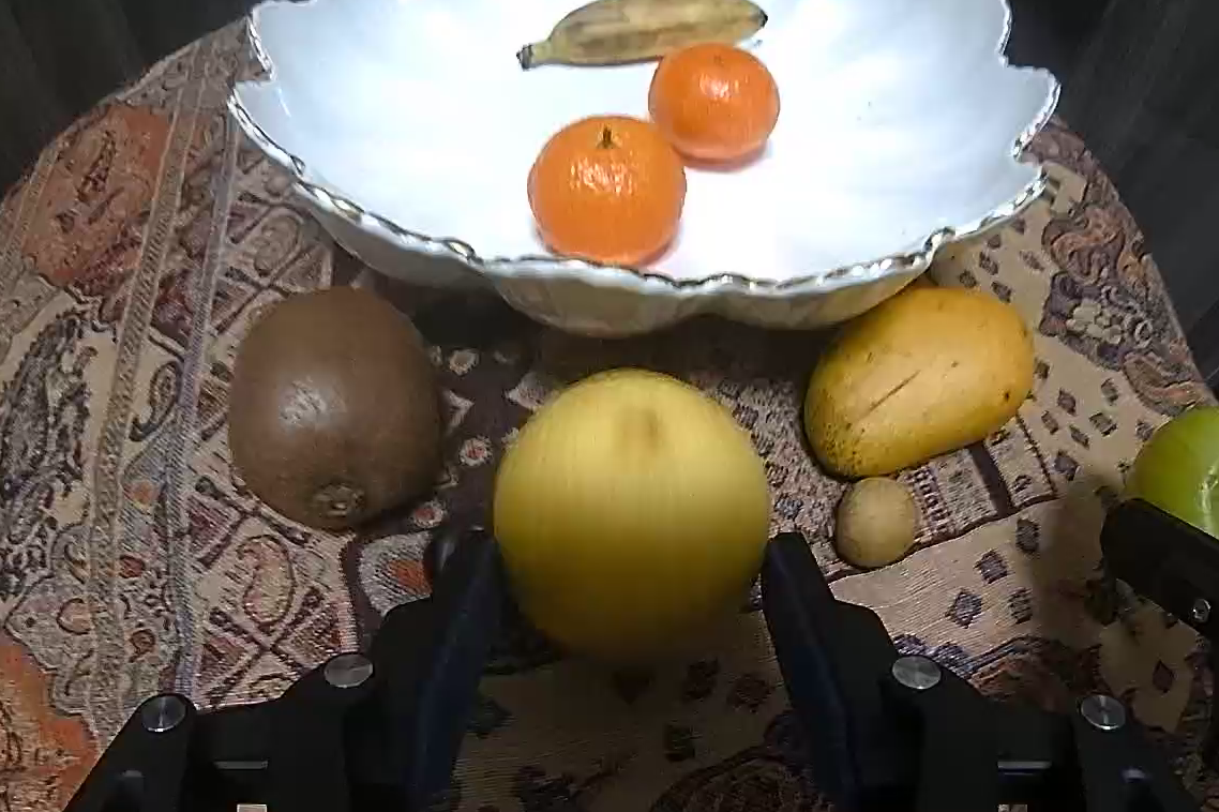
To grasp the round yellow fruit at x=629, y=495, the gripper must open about 5 centimetres.
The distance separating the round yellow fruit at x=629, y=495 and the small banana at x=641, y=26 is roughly 21 centimetres.
